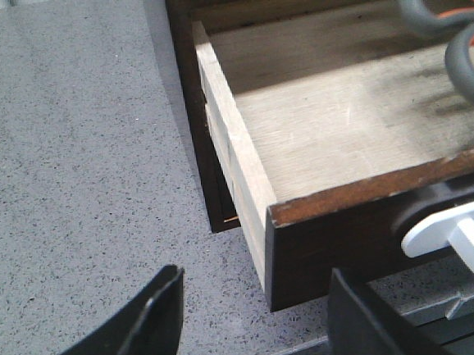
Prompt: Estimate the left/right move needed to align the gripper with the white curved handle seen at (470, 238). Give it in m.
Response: 0.084 meters to the right.

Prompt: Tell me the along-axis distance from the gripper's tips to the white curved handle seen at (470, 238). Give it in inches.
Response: 1.7 inches.

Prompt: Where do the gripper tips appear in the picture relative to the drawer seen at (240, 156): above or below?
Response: Below.

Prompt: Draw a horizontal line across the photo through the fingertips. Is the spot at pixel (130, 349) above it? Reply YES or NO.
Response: NO.

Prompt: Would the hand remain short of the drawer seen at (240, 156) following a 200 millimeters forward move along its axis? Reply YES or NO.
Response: NO.

